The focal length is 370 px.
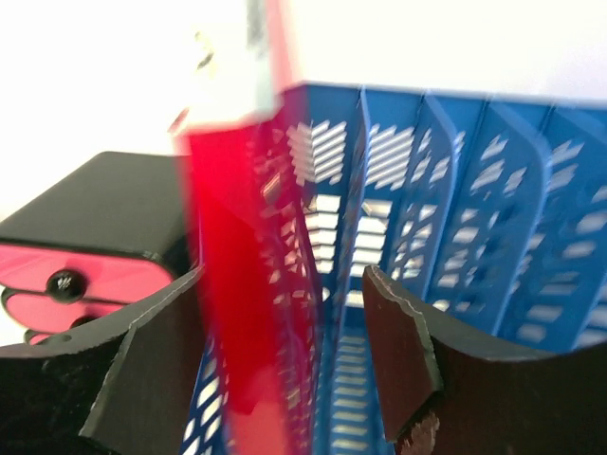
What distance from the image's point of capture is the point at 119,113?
55.1cm

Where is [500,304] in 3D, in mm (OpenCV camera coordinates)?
(135, 49, 254)

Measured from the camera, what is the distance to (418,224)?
11.27 inches

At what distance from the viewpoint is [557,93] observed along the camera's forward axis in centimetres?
34.4

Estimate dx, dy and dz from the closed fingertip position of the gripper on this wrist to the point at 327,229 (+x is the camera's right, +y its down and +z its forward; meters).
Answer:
(0.031, -0.020, 0.241)

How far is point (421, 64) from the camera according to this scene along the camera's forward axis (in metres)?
0.477

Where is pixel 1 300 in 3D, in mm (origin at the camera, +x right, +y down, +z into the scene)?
(-295, 66, 358)

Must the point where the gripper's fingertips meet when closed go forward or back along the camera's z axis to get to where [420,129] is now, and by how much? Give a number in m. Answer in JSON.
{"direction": "forward", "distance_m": 0.154}

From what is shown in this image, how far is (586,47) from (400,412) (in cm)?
37.0

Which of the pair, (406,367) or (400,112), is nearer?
(406,367)

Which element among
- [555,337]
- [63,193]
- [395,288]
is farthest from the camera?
[63,193]

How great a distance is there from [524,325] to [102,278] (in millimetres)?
357

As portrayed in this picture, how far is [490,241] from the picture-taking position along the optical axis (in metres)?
0.277

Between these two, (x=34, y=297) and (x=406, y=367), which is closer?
(x=406, y=367)

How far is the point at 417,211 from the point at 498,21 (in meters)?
0.259

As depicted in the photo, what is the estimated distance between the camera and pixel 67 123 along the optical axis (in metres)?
0.573

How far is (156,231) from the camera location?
332mm

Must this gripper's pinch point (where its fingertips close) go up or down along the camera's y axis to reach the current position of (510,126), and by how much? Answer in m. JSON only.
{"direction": "up", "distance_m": 0.092}

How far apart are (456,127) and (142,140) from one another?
1.505 ft

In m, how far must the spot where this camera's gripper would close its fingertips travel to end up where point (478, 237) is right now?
0.210

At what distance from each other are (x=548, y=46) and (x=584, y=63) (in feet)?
0.136

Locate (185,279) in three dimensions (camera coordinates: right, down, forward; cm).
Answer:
(-3.9, 1.5, 12.3)

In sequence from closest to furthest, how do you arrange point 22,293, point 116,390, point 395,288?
point 116,390 < point 395,288 < point 22,293

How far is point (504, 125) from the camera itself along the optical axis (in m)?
0.271

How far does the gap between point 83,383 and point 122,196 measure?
0.350 m

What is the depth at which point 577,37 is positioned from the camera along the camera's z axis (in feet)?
1.052

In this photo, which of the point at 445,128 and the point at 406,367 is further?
the point at 445,128
